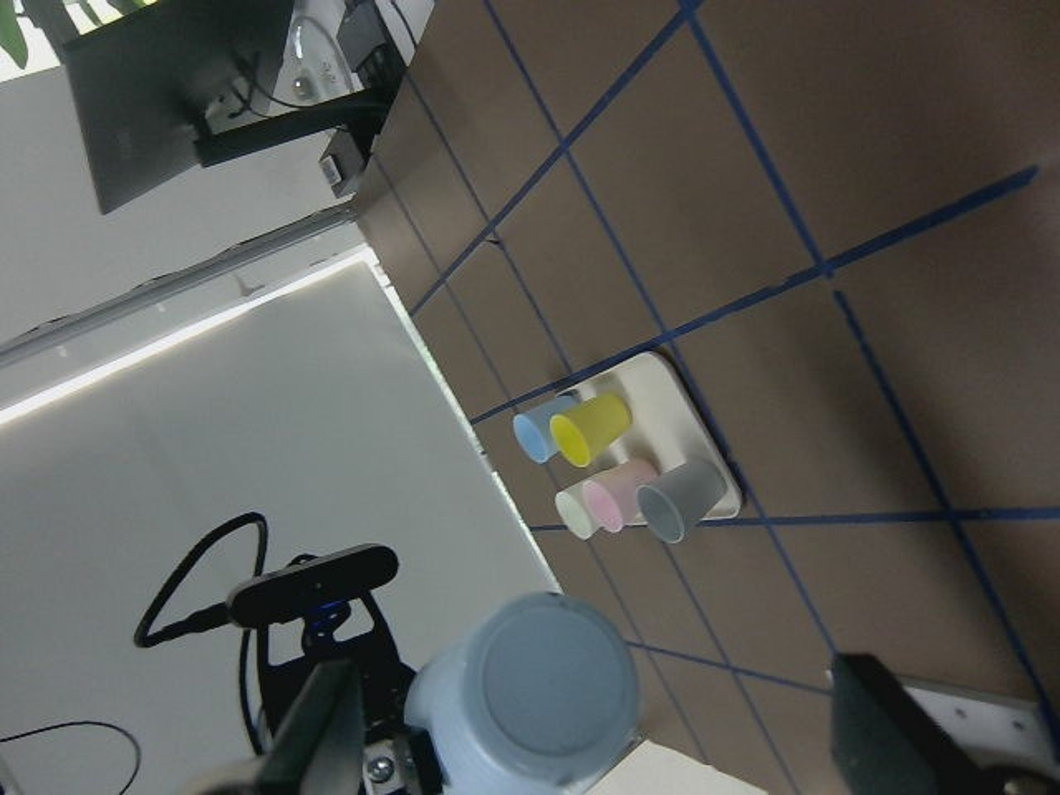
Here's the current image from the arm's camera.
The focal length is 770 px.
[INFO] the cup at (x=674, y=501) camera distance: 862mm
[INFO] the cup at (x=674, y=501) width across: 65mm
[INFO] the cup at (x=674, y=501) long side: 103mm
